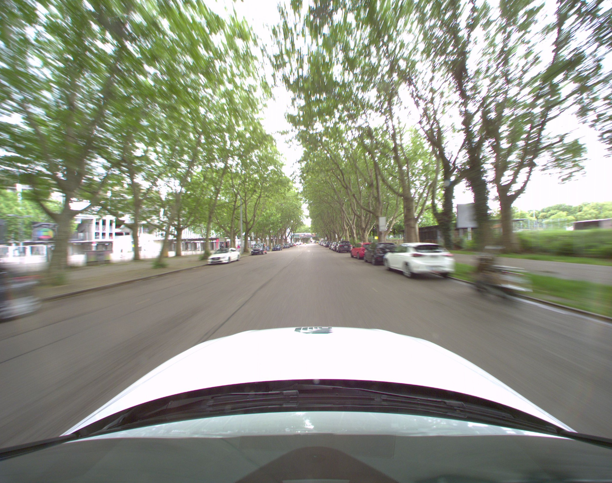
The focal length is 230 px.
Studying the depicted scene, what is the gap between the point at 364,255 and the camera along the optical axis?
1749 cm

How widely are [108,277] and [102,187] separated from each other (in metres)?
10.5

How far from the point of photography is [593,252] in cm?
1230

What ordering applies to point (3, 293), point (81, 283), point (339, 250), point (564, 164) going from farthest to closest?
point (339, 250) > point (564, 164) > point (81, 283) > point (3, 293)

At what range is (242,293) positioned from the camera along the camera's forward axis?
23.1ft

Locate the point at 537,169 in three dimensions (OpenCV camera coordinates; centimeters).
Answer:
(1790, -550, 1803)

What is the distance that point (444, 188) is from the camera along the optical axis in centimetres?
2364

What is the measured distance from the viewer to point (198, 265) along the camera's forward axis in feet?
62.5

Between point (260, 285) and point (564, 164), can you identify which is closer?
point (260, 285)

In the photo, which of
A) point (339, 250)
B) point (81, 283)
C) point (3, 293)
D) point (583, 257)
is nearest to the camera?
point (3, 293)

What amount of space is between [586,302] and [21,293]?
13.5 m

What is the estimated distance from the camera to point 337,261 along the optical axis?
17381mm

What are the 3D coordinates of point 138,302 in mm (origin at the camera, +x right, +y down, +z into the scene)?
(-4942, 1782, 6601)

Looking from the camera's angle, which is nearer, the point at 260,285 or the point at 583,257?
the point at 260,285

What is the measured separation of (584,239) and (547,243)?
2170mm

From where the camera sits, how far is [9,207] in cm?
5334

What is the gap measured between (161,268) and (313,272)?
40.1 ft

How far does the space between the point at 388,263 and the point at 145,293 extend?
10572 millimetres

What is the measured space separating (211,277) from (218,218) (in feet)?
140

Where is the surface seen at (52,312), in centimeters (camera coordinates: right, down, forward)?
(-693, 191, 615)

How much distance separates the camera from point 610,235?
1334cm

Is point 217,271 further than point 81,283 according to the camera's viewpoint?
Yes

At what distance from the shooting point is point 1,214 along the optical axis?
5169cm
